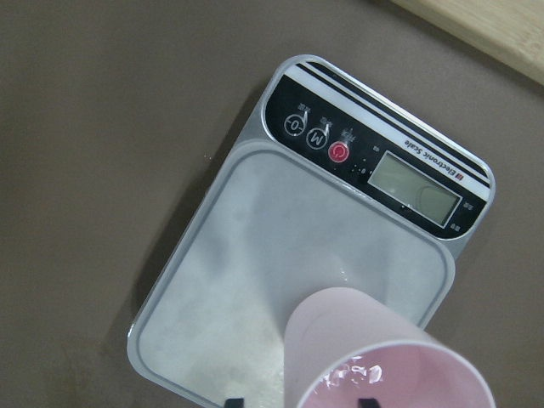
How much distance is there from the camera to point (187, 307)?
8.37 inches

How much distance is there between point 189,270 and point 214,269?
0.53 inches

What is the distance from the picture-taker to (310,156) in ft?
0.721

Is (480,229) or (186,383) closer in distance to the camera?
(186,383)

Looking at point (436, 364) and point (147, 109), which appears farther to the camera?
point (147, 109)

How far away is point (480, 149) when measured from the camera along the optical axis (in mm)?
247

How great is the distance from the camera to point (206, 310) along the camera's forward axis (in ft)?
0.699

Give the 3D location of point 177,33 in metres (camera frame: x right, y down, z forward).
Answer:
(-0.055, -0.100, 0.228)

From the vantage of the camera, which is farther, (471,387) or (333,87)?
(333,87)

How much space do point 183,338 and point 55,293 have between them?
0.092 m

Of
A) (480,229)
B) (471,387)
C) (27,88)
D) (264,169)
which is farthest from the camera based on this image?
(480,229)

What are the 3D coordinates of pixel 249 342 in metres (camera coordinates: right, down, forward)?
(-0.013, 0.075, 0.217)

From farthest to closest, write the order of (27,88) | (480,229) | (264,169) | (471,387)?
(480,229) > (27,88) > (264,169) > (471,387)

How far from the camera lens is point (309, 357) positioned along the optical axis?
0.529 feet

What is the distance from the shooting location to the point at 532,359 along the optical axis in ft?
0.883

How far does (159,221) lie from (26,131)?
9.2 centimetres

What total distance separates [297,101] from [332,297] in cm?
10.6

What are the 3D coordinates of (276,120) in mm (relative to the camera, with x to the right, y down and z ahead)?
(2, -47, 216)

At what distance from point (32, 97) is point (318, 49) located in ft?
0.552

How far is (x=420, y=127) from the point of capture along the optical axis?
22.2 cm

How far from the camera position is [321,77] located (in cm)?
21.5

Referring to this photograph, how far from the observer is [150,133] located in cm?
23.4

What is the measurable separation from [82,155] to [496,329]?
0.288 metres
